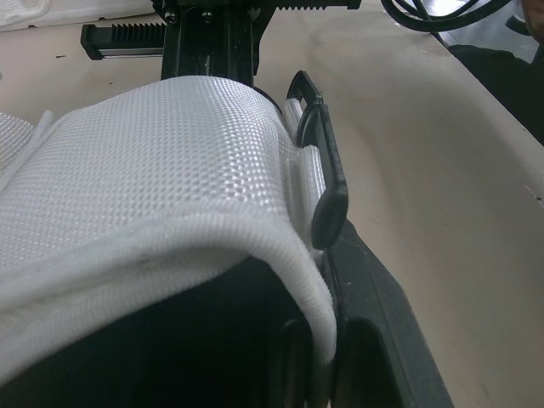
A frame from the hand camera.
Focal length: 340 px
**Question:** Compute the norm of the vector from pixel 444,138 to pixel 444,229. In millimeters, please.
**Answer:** The 3D distance between pixel 444,138 and pixel 444,229 comes to 73 mm.

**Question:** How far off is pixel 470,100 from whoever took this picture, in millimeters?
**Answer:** The estimated depth of pixel 470,100 from the camera is 230 mm.

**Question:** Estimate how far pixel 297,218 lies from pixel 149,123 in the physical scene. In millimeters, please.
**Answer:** Pixel 297,218 lies at a distance from pixel 149,123 of about 37 mm.

